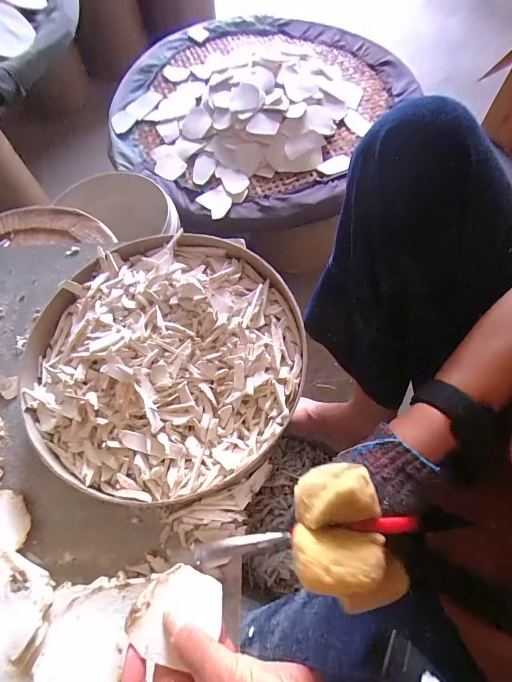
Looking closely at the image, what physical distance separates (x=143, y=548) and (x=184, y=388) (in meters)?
0.155

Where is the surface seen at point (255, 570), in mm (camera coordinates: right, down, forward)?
(-1, 410, 620)

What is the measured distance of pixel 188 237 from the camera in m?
0.437

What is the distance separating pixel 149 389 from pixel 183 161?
27.82 inches

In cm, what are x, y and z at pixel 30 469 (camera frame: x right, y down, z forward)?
(-24.3, 13.8, 37.5)

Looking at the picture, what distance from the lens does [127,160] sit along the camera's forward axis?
0.911m

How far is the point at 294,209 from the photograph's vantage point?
0.774 metres

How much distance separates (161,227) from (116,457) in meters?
0.623

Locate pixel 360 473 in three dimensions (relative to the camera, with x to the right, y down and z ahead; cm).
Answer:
(7.3, 9.3, 24.2)

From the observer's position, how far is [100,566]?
1.082 feet

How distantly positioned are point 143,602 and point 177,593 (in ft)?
0.080

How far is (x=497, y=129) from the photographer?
1.063 m

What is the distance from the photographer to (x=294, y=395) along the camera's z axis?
358 mm

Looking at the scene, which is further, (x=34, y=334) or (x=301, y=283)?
(x=301, y=283)

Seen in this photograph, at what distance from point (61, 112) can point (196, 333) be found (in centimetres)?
117.8

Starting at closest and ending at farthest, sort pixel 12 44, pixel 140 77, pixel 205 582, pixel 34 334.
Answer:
pixel 205 582 < pixel 34 334 < pixel 12 44 < pixel 140 77

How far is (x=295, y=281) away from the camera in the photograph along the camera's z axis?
107.3 cm

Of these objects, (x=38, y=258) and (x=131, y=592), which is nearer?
(x=131, y=592)

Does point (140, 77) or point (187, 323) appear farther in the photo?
point (140, 77)

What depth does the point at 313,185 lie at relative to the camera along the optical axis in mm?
801

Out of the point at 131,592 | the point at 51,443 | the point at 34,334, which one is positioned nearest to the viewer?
the point at 131,592

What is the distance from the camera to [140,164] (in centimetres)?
90.7

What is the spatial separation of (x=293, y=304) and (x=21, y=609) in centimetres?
34.7
